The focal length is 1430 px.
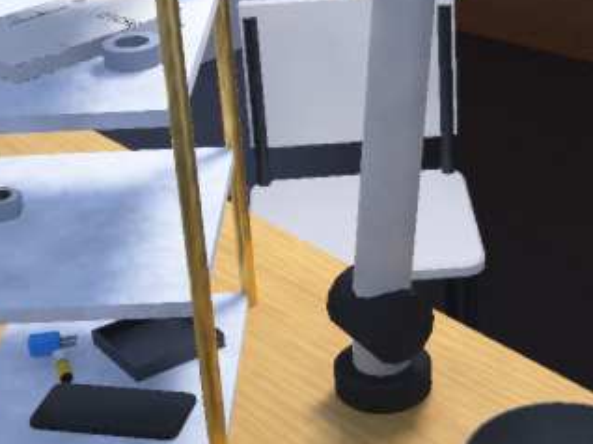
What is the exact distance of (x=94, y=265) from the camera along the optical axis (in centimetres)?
134.5

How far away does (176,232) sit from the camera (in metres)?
1.395

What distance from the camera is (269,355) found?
1.557 meters

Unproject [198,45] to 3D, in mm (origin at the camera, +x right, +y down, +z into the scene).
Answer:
(-90, -162, 1324)

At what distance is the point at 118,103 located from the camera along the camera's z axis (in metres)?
1.209

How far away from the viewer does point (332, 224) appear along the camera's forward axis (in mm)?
2770

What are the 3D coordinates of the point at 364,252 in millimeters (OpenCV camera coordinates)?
(66, 30, 1393)

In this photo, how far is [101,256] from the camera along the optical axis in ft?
4.465

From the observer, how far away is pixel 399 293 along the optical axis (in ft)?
4.580

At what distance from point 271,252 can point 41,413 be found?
16.52 inches

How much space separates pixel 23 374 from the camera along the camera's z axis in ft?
5.024

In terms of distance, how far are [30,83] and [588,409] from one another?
0.587 metres
